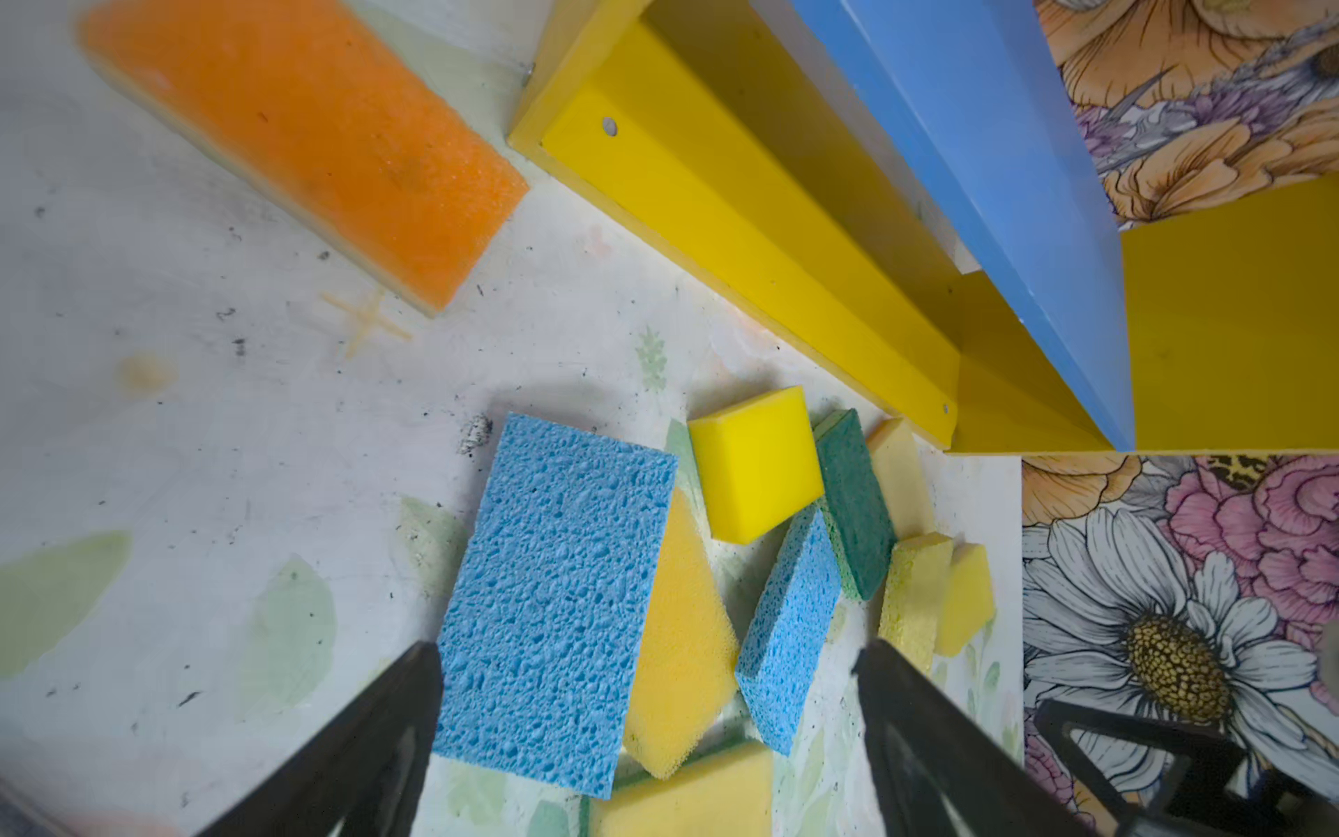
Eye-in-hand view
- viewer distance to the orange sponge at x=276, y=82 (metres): 0.16
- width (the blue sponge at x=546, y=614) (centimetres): 8
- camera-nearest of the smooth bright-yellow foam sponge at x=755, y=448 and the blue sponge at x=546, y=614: blue sponge
